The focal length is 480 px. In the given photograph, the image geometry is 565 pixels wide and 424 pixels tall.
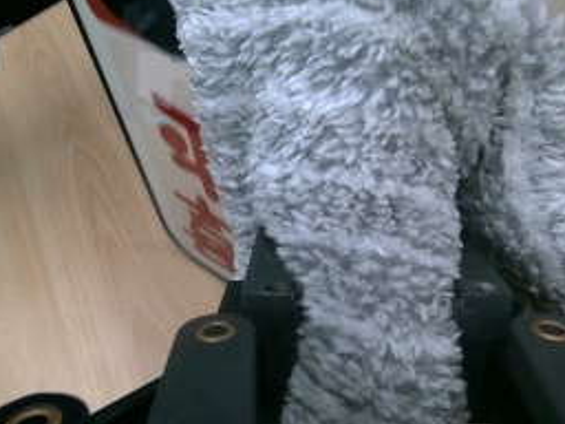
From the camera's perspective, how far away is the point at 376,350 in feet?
0.234

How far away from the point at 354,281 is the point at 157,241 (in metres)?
0.259

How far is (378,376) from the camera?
71 millimetres

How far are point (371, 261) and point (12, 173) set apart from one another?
14.98 inches

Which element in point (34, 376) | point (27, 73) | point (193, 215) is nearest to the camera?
point (193, 215)

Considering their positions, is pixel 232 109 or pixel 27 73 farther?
pixel 27 73

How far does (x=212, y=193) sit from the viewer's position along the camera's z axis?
8.66 inches

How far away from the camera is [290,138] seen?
0.252 ft

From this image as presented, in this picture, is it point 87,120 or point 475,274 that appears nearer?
point 475,274

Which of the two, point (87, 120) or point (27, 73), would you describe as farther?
point (27, 73)

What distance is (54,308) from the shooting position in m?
0.317

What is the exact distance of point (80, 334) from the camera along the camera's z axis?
303 mm

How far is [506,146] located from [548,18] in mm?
20

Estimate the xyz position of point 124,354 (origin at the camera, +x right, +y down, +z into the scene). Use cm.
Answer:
(-9.3, 8.5, 28.8)

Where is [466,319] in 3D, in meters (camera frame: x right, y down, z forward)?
(0.029, 0.017, 0.072)

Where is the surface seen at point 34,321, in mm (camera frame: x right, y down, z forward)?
(-159, 71, 317)

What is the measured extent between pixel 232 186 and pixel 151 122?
0.438ft

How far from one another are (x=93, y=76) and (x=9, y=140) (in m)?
0.083

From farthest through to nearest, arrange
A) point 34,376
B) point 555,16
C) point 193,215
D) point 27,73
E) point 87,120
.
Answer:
point 27,73
point 87,120
point 34,376
point 193,215
point 555,16

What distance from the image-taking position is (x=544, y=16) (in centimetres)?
6.9

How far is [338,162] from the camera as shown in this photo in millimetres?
74

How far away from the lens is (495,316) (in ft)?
0.236
